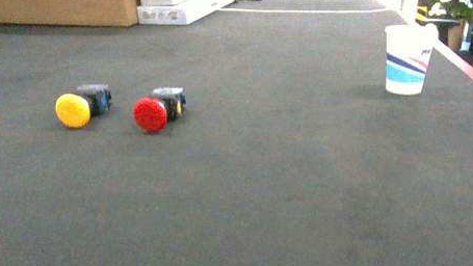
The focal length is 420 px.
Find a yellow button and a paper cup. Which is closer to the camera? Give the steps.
Yellow button: at (73, 109), depth ≈ 50.2 cm
Paper cup: at (410, 60), depth ≈ 62.1 cm
Depths: 50.2 < 62.1
Closer: yellow button
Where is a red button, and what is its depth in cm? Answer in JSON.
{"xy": [152, 113], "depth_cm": 48.8}
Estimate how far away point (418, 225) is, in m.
0.347
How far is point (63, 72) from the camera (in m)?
0.749
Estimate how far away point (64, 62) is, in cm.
81.3
